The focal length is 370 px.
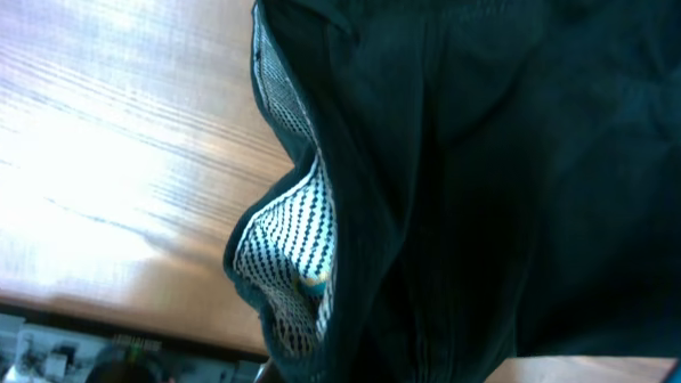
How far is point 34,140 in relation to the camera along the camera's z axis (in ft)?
0.928

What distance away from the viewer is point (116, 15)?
0.839 feet

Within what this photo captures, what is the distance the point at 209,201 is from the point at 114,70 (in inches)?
4.88

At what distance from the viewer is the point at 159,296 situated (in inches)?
14.04

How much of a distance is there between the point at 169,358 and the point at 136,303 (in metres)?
0.062

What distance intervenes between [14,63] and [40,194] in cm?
10.5

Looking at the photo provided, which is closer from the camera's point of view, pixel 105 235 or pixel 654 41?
pixel 654 41

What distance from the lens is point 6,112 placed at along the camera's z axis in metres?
0.272

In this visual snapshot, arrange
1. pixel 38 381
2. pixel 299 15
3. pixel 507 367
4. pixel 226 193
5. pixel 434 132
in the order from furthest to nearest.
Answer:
pixel 507 367 → pixel 38 381 → pixel 226 193 → pixel 434 132 → pixel 299 15

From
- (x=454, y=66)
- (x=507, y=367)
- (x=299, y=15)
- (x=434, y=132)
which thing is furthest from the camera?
(x=507, y=367)

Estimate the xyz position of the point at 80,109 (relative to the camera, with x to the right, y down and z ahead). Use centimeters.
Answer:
(-20.0, -6.3, 27.8)

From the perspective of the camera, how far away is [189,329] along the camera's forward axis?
378 millimetres

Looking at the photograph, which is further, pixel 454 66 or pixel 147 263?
pixel 147 263

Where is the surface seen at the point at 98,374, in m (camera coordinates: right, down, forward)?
(-0.228, 0.173, 0.340)

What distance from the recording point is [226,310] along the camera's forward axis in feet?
1.224

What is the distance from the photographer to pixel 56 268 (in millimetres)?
330

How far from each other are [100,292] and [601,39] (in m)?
0.474

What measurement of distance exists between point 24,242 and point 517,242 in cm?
42.1

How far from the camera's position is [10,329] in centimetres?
32.6

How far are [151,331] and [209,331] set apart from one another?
0.191 ft

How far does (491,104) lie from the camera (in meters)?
0.277

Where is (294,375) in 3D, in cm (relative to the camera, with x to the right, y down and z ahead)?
(-0.8, 3.0, 6.0)

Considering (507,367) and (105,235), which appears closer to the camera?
(105,235)
